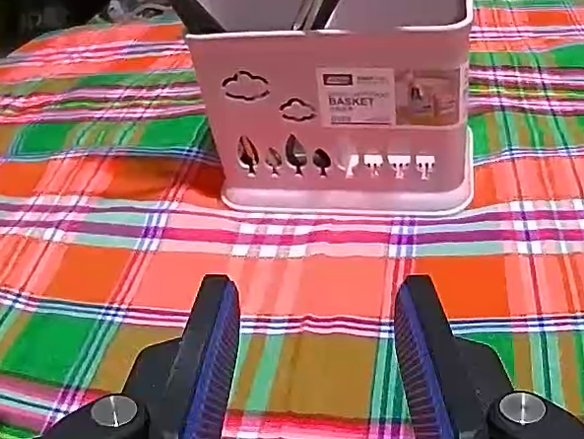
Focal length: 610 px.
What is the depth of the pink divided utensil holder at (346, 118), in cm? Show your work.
True size ≈ 13.7 cm
Edge pixels: (195, 67), (467, 65)
Apparent size = √((467 - 195)² + (67 - 65)²) = 272 px
Distance = focal length × true size / apparent size = 610 × 13.7 / 272 = 30.7 cm
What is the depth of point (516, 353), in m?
0.234
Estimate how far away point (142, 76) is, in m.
0.540
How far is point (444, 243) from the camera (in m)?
0.301
